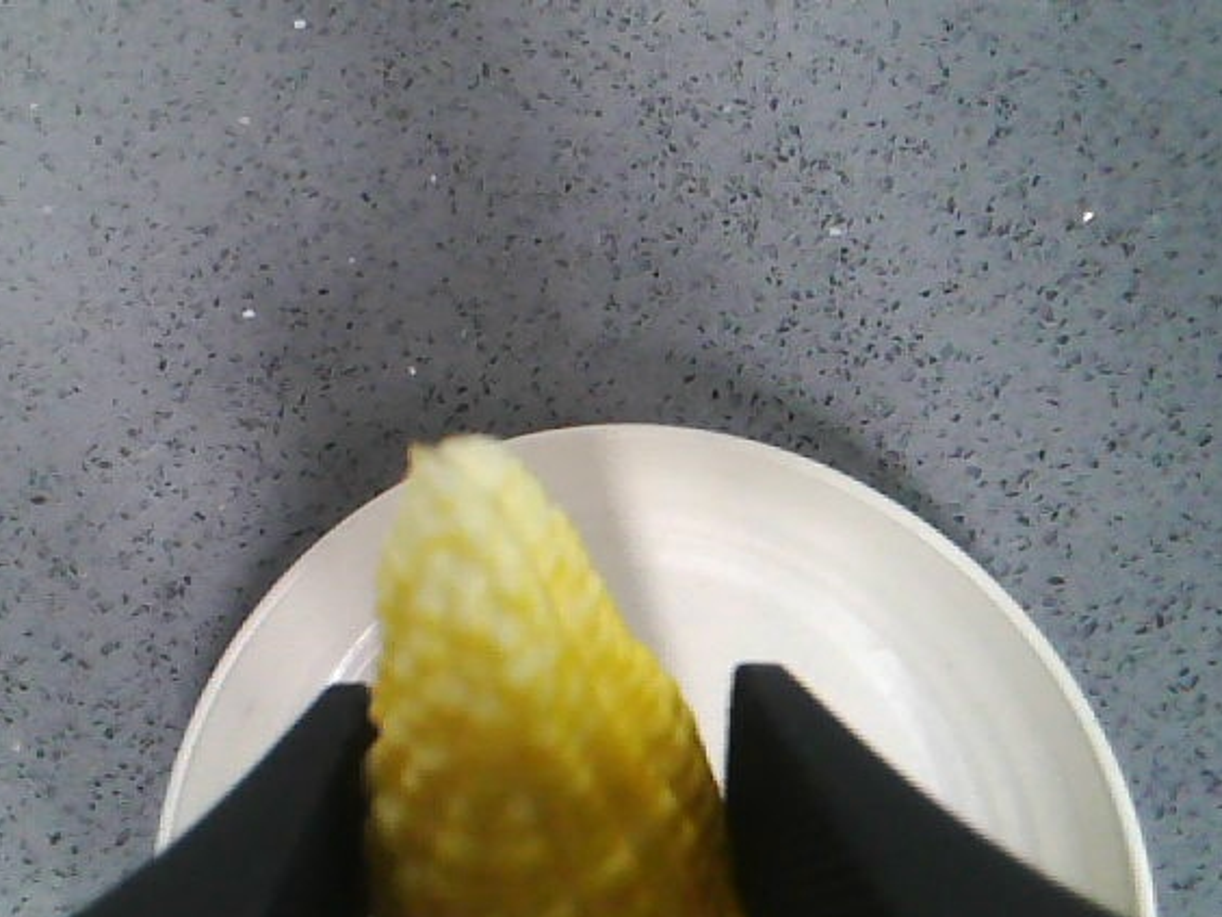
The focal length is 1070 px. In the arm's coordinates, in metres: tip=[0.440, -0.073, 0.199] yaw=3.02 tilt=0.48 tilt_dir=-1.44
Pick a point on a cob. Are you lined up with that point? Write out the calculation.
Cob: at (529, 735)
Where the gripper would land: (549, 742)
Offset right in the image: about 0.001 m
Offset up in the image: about 0.004 m
Image right, in the arm's axes = (cos(yaw), sin(yaw)) = (cos(3.02), sin(3.02)) = (-0.993, 0.121)
Image up, in the arm's axes = (-sin(yaw), cos(yaw)) = (-0.121, -0.993)
Move = offset right * image right + offset up * image up = 0.001 * (-0.993, 0.121) + 0.004 * (-0.121, -0.993) = (-0.001, -0.004) m
Target = tip + move = (0.440, -0.073) + (-0.001, -0.004) = (0.439, -0.077) m
Length of the move = sqrt((-0.001)^2 + (-0.004)^2) = 0.004 m
Lined up (within 0.02 m)? 0.004 < 0.02, so yes
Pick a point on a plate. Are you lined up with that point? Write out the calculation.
Plate: at (854, 588)
Where the gripper would land: (549, 742)
Offset right in the image: about 0.054 m
Offset up in the image: about 0.015 m
Image right, in the arm's axes = (cos(yaw), sin(yaw)) = (cos(3.02), sin(3.02)) = (-0.993, 0.121)
Image up, in the arm's axes = (-sin(yaw), cos(yaw)) = (-0.121, -0.993)
Move = offset right * image right + offset up * image up = 0.054 * (-0.993, 0.121) + 0.015 * (-0.121, -0.993) = (-0.055, -0.008) m
Target = tip + move = (0.440, -0.073) + (-0.055, -0.008) = (0.385, -0.081) m
Length of the move = sqrt((-0.055)^2 + (-0.008)^2) = 0.056 m
Lined up (within 0.02 m)? 0.056 >= 0.02, so no
